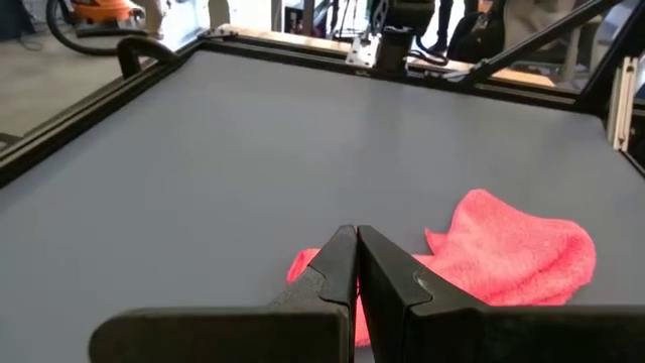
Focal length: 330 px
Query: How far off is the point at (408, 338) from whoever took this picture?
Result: 5.8 centimeters
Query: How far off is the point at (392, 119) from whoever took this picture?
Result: 51.5 centimeters
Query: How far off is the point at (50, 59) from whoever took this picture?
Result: 249.2 centimeters
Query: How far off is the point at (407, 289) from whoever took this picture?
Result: 6.4 centimeters
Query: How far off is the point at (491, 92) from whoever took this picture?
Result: 60.0 centimeters
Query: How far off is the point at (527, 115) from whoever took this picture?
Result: 56.4 centimeters
